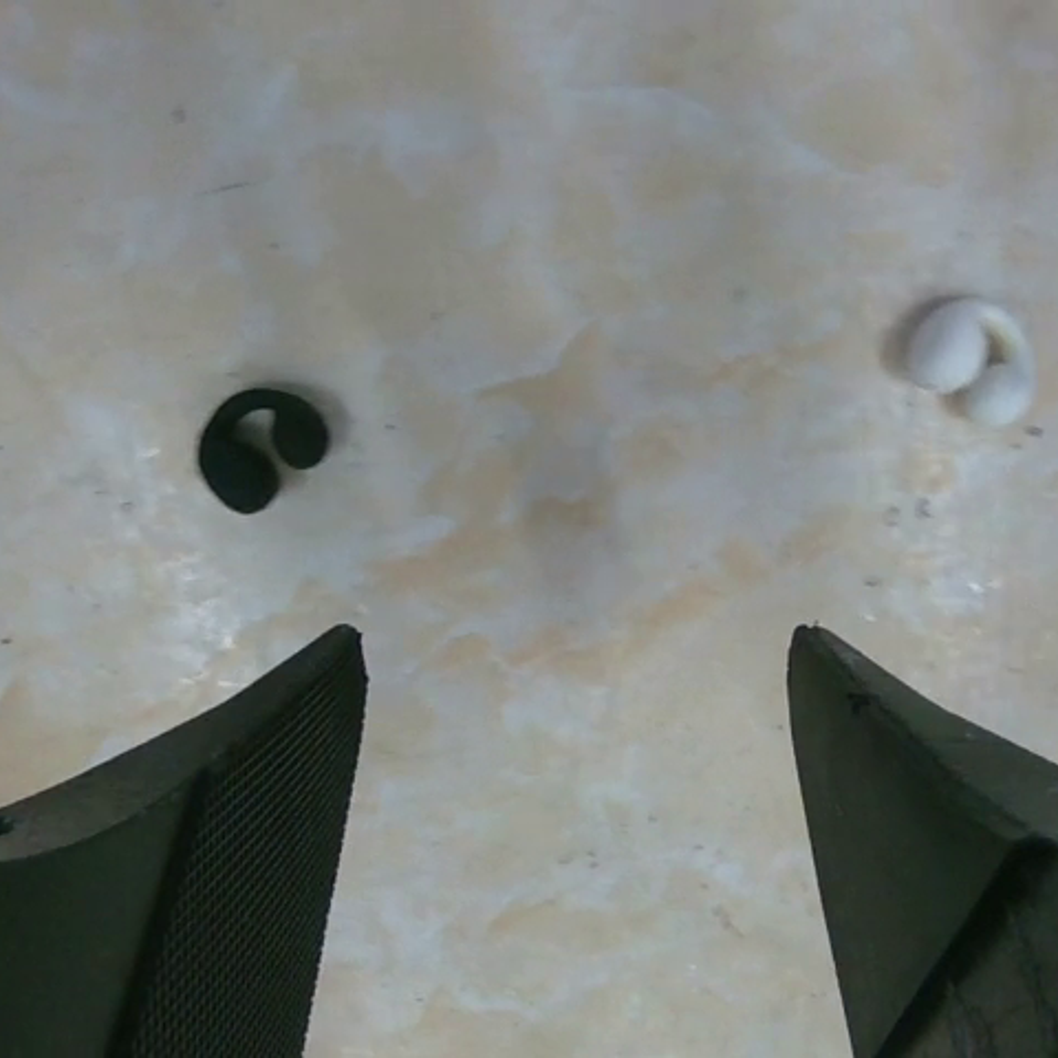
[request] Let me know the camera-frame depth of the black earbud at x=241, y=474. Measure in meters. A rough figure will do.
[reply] Maybe 0.19 meters.
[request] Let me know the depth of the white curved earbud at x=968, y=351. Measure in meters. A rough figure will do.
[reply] Maybe 0.19 meters.
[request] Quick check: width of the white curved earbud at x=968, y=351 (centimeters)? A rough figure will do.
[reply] 3 centimeters, roughly.
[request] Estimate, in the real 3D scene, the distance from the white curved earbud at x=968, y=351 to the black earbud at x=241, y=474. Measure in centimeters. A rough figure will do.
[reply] roughly 15 centimeters
